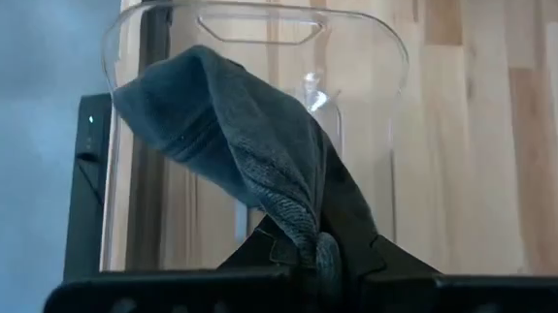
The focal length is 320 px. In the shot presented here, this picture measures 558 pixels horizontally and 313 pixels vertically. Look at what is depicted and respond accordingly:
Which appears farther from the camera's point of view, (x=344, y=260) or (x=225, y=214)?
(x=225, y=214)

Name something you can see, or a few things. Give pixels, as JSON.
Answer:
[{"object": "dark grey cloth hat", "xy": [236, 138]}]

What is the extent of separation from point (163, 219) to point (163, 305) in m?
0.249

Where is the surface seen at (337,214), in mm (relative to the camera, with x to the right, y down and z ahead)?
(16, 16, 86)

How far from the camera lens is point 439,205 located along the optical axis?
0.281 metres

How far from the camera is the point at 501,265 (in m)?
0.278

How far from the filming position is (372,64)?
0.963ft

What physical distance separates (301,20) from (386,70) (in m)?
0.093

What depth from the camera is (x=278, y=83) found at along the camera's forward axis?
28.7 cm

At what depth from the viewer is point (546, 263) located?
28.0 cm

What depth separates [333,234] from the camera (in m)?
0.075

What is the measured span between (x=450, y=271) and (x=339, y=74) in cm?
20.5

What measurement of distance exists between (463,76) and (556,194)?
0.466 ft

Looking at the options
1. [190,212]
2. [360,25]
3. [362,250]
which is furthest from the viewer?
[360,25]

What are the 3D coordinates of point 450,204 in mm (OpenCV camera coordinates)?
(157, 44, 282)

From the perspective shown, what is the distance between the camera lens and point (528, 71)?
0.301 m

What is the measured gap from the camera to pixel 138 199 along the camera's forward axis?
262 mm
